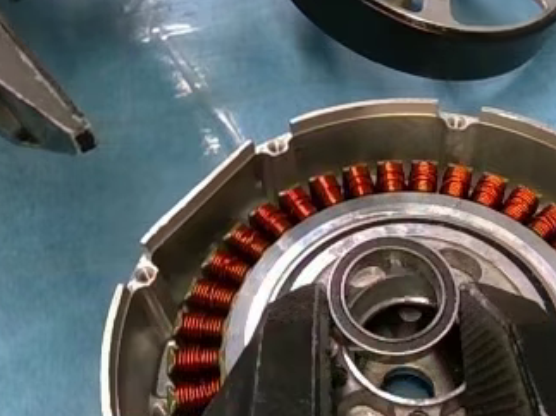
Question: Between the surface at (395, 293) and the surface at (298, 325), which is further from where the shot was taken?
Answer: the surface at (395, 293)

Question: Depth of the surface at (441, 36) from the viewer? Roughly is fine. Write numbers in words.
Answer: sixteen centimetres

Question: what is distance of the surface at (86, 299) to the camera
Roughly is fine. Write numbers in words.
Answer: fifteen centimetres

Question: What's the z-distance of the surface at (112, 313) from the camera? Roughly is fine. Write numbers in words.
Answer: eleven centimetres

